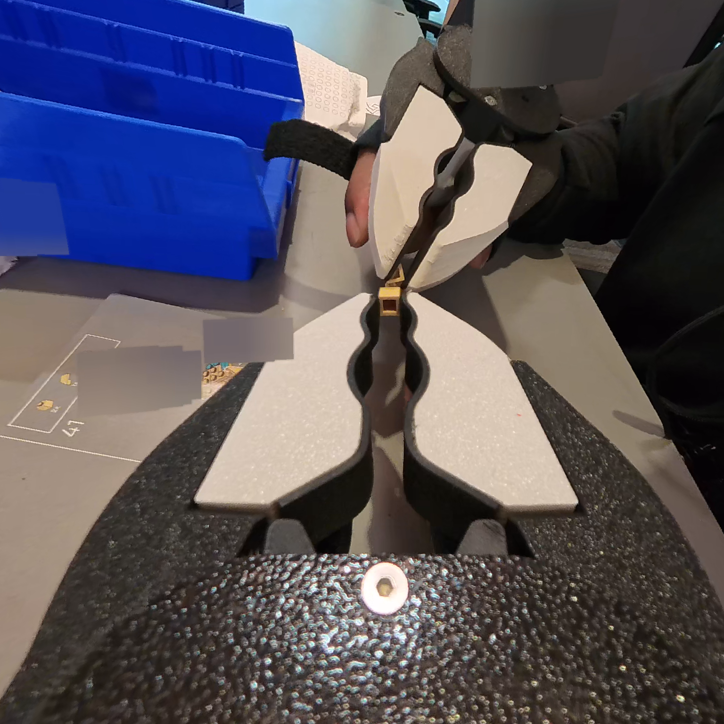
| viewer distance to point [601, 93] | 26 inches |
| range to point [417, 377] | 4 inches |
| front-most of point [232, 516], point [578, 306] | point [232, 516] |
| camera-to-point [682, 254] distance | 10 inches |
